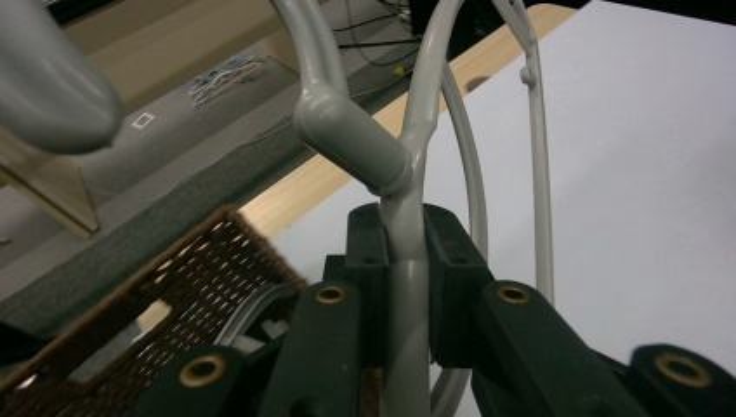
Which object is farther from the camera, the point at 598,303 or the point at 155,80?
the point at 155,80

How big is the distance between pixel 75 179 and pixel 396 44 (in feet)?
5.314

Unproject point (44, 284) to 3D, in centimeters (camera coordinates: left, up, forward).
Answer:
(122.6, -29.0, 142.0)

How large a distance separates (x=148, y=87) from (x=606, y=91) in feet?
4.810

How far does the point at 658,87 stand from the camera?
1.398 ft

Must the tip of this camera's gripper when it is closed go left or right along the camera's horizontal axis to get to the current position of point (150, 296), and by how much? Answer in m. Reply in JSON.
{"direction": "left", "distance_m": 0.176}

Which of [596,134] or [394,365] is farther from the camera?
[596,134]

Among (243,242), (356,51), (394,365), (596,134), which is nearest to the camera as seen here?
(394,365)

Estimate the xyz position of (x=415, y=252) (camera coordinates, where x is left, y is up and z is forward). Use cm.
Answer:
(-1.2, -1.1, 8.9)

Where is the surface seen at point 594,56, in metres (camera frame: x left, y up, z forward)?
(-0.296, 0.196, 0.482)

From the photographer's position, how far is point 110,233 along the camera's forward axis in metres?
1.504

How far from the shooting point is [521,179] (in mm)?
396

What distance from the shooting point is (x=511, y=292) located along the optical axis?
0.073 meters

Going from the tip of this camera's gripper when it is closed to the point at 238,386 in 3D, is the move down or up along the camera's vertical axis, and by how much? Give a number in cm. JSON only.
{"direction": "down", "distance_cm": 2.1}

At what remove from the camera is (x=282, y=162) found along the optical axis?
4.995 feet

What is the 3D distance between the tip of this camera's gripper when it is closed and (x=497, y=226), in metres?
0.283

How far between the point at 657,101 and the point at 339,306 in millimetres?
496

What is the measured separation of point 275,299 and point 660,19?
23.40 inches

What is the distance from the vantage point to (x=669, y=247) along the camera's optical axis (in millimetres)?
318

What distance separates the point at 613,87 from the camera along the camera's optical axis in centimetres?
44.2

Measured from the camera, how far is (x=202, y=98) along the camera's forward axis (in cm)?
198.0

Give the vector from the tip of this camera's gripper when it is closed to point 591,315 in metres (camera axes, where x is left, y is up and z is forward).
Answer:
(-0.171, -0.080, 0.189)

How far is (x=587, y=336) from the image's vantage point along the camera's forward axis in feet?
0.961

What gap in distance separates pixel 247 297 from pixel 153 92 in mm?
1361

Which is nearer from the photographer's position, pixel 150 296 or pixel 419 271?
pixel 419 271

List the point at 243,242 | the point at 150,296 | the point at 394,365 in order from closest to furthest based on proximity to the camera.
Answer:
the point at 394,365
the point at 150,296
the point at 243,242

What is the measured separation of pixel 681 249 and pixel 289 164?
1334mm
